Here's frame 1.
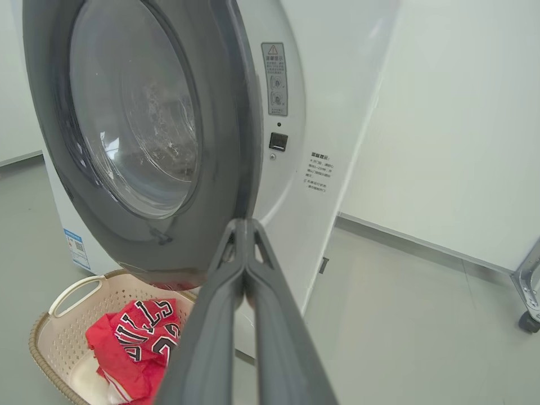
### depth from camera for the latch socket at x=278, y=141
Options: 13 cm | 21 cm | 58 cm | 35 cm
35 cm

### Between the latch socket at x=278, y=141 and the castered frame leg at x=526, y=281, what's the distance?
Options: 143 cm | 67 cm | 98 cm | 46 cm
98 cm

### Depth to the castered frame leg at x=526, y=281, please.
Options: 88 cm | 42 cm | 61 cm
88 cm

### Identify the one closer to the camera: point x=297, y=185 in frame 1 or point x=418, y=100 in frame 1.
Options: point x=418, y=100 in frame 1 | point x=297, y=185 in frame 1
point x=297, y=185 in frame 1

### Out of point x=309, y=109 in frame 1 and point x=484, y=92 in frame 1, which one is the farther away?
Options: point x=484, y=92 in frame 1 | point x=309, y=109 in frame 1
point x=484, y=92 in frame 1

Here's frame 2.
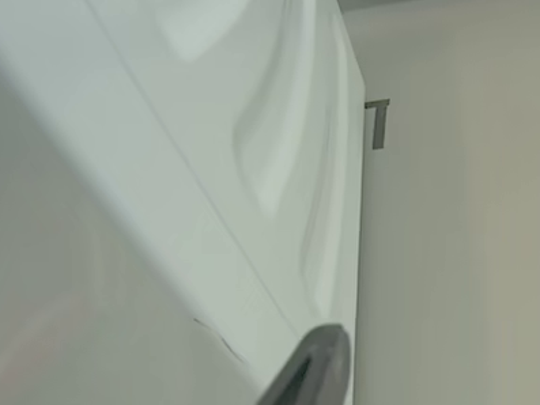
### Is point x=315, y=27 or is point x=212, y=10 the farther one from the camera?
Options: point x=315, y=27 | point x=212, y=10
point x=315, y=27

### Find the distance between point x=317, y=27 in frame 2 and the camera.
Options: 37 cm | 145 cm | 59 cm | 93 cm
59 cm

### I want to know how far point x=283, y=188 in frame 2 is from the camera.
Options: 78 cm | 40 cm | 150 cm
40 cm

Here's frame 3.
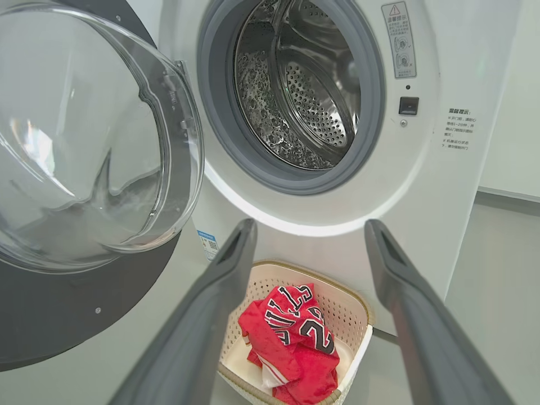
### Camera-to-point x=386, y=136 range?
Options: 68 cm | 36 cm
36 cm

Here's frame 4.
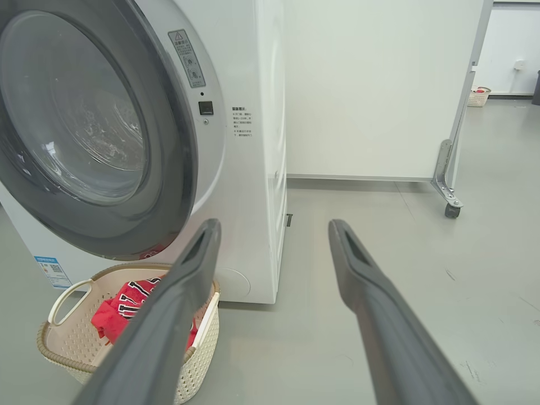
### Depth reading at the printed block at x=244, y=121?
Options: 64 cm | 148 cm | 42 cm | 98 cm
42 cm

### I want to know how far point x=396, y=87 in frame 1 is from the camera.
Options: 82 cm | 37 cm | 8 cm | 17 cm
82 cm

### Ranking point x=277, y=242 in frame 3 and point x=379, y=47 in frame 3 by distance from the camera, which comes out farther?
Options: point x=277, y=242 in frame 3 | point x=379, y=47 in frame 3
point x=277, y=242 in frame 3

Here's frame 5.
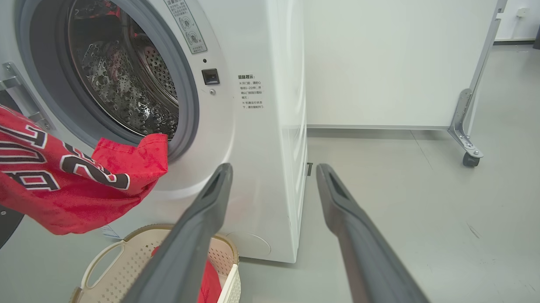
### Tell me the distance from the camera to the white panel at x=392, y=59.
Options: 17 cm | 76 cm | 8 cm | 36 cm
76 cm

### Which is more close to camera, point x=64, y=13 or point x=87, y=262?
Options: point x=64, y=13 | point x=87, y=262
point x=64, y=13

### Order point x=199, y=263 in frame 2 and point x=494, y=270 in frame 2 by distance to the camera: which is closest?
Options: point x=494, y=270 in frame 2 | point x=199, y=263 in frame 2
point x=199, y=263 in frame 2

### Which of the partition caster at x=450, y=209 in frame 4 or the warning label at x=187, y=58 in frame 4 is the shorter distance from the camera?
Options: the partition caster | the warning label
the warning label

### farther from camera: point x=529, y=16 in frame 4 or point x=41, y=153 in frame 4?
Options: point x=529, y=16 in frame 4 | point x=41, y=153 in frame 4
point x=529, y=16 in frame 4

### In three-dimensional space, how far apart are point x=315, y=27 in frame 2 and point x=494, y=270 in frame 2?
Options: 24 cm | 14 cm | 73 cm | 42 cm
24 cm

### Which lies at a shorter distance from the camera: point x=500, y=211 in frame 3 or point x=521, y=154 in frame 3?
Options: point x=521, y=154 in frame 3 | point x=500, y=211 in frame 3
point x=521, y=154 in frame 3

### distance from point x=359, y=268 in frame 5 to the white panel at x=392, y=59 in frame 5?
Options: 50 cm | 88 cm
88 cm

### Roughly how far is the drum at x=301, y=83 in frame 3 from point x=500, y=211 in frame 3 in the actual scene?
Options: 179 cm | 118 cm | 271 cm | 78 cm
78 cm

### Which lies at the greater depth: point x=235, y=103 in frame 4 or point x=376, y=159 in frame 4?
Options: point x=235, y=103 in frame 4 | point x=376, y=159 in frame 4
point x=376, y=159 in frame 4

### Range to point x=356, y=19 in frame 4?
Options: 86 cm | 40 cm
86 cm

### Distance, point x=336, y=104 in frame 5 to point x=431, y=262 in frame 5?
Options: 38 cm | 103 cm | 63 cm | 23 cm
63 cm

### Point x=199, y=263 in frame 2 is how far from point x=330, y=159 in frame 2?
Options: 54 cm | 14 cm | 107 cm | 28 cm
28 cm

